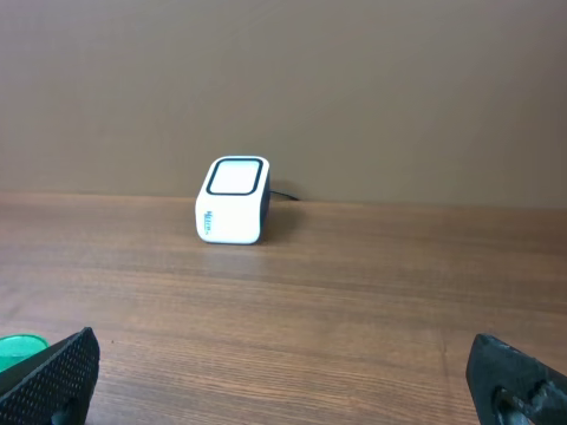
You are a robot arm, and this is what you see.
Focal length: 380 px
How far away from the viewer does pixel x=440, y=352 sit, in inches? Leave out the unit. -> 13.2
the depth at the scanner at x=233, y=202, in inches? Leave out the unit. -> 20.1
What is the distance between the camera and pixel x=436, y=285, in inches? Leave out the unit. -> 16.6
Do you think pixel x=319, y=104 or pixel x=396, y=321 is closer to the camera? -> pixel x=396, y=321
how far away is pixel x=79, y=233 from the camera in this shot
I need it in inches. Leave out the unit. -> 22.9
